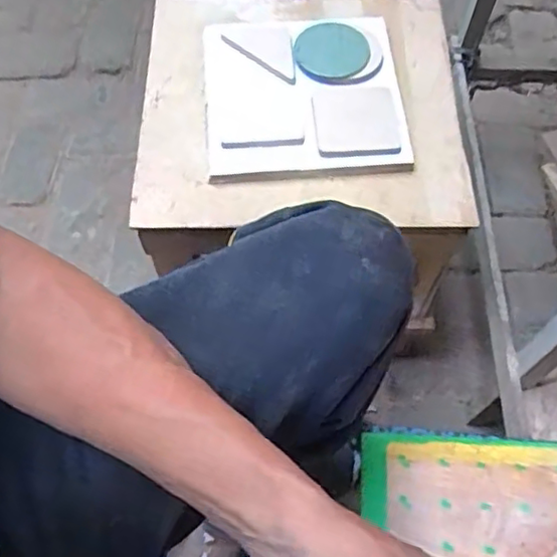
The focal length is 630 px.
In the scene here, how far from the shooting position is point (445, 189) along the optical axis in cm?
62.4

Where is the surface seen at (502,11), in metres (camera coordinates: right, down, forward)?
(0.469, -0.556, 1.321)

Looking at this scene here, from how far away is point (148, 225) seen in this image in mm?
617

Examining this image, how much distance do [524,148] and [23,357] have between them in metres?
1.023

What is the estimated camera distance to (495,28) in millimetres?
1275

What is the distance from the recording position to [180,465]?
32.4 centimetres

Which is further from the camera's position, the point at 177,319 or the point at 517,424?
the point at 517,424

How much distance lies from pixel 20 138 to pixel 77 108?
0.396 ft

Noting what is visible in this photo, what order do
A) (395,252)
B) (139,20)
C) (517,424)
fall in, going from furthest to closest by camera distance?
(139,20)
(517,424)
(395,252)

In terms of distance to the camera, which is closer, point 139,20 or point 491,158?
point 491,158

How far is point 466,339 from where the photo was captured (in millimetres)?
914

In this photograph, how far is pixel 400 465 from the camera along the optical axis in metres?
0.646

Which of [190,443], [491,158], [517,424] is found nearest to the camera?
[190,443]

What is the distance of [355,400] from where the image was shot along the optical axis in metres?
0.429

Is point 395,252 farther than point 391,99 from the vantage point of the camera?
No

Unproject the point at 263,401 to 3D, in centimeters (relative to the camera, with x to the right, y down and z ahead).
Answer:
(-0.9, 7.5, 38.1)

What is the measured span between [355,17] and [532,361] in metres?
0.432

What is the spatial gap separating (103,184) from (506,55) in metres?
0.815

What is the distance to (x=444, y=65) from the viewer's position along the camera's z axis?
0.734 meters

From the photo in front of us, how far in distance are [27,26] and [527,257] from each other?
106.2cm

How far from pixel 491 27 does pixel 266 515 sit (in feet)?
4.053

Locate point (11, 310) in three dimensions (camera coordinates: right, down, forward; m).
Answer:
(-0.141, 0.017, 0.338)

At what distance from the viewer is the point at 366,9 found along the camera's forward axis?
0.748 meters
